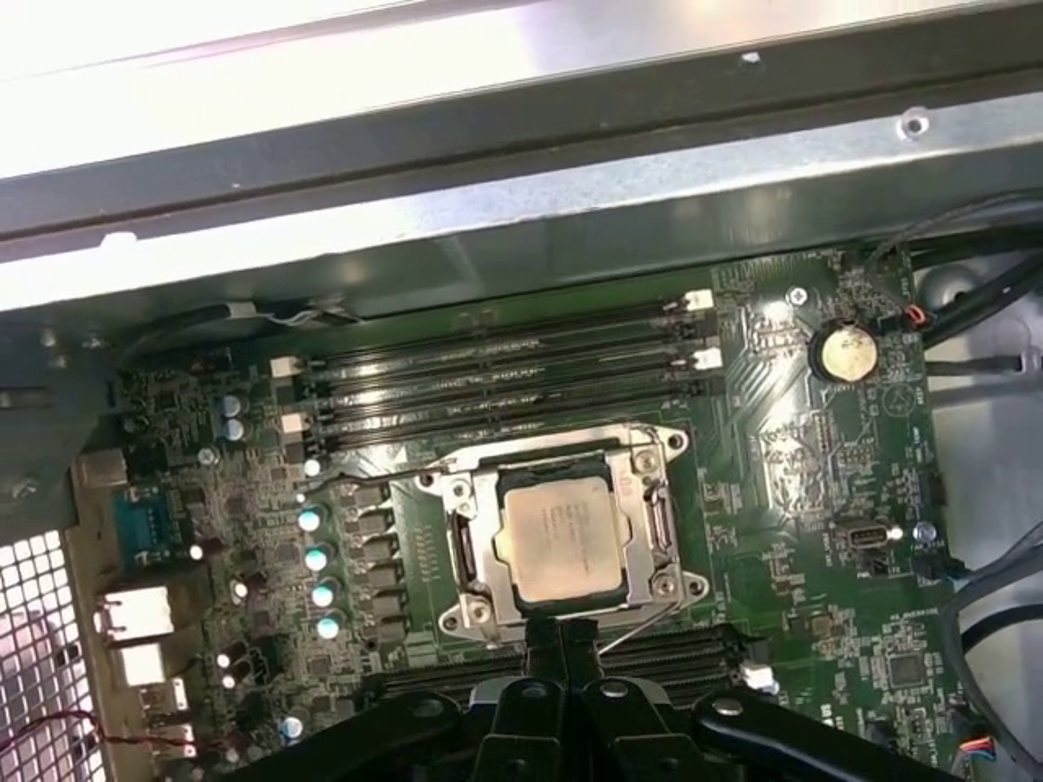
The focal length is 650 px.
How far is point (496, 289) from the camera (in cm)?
22.2
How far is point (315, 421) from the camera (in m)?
0.23
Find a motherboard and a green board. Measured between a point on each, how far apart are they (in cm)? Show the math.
Motherboard: at (682, 456), depth ≈ 24.2 cm
Green board: at (799, 460), depth ≈ 24.1 cm
Gap in the image plane ≈ 4.4 cm
Depth gap = 24.2 − 24.1 = 0.1 cm
Straight-line distance = √(gap in the image plane² + depth gap²) = √(4.4² + 0.1²) = 4.4 cm
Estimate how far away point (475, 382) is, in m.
0.24
